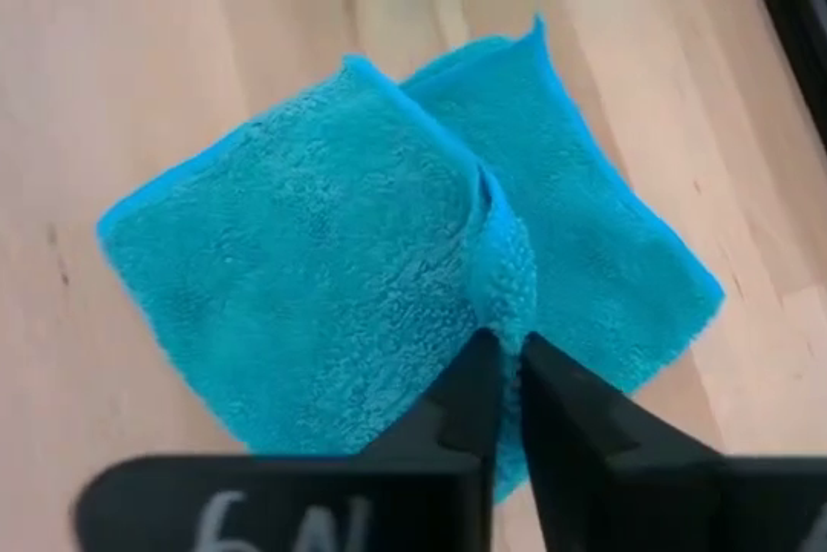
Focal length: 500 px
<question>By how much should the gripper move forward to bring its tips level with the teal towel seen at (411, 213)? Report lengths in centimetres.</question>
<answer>~6.0 centimeters.</answer>
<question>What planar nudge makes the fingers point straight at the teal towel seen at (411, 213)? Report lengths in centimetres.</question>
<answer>2.7 centimeters left, 1.9 centimeters up.</answer>
